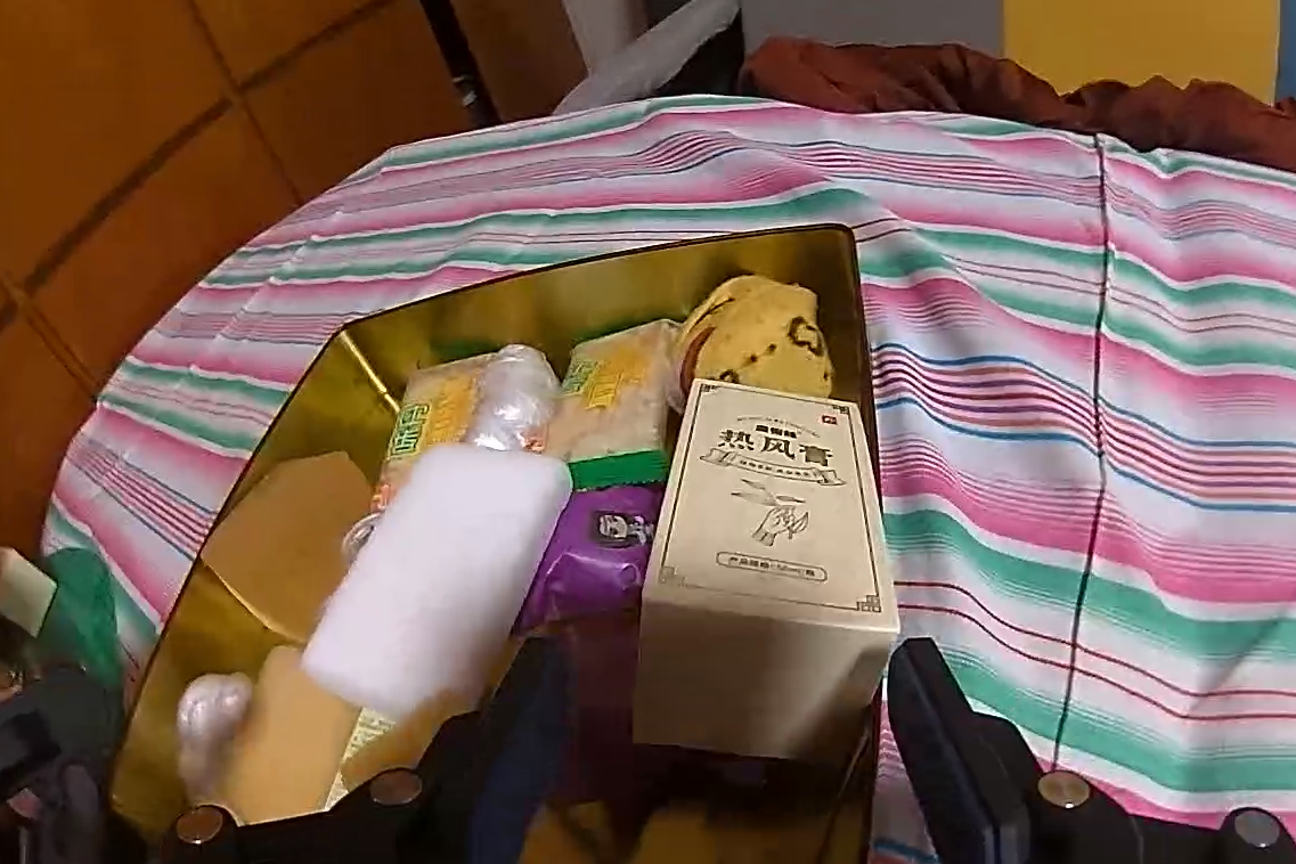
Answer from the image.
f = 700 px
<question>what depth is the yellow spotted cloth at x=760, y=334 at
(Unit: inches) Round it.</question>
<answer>roughly 9 in</answer>
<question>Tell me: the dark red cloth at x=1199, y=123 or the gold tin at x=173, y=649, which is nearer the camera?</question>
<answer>the gold tin</answer>
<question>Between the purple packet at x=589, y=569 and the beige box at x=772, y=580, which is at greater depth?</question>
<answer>the purple packet</answer>
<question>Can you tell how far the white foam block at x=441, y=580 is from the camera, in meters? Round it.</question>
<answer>roughly 0.19 m</answer>
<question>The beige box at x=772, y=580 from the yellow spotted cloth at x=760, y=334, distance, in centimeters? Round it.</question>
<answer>roughly 13 cm</answer>
